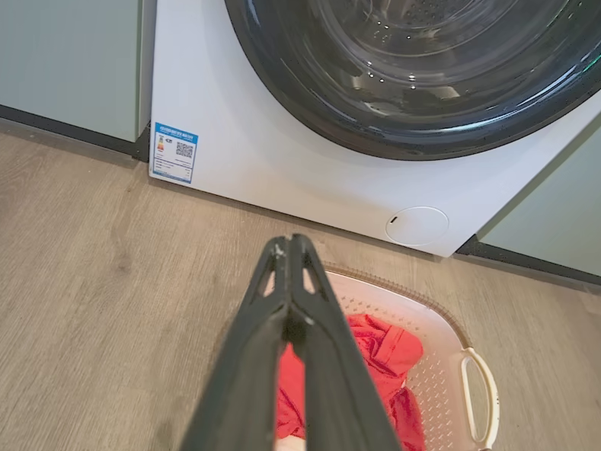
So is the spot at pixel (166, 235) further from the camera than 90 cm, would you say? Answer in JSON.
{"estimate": false}
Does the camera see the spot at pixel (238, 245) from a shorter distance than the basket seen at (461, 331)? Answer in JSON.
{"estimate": false}
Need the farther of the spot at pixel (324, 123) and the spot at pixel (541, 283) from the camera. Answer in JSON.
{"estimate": "spot at pixel (541, 283)"}
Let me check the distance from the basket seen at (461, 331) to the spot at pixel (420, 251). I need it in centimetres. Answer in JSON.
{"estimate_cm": 27.8}
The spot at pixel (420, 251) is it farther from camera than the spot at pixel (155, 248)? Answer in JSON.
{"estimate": true}
